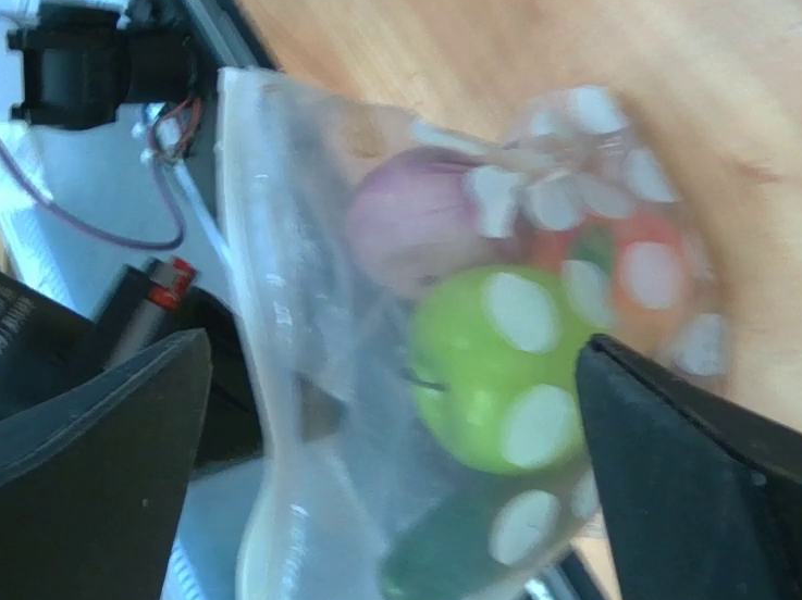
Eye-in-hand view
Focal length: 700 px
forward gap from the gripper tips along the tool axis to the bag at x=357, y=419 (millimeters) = 27
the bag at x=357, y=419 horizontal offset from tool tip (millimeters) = left: 10
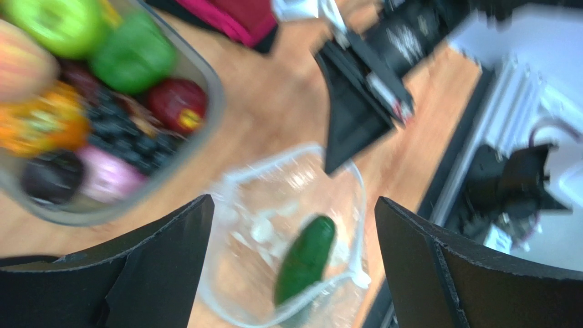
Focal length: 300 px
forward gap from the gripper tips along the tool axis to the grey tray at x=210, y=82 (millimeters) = 234
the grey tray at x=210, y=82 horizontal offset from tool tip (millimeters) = left: 107
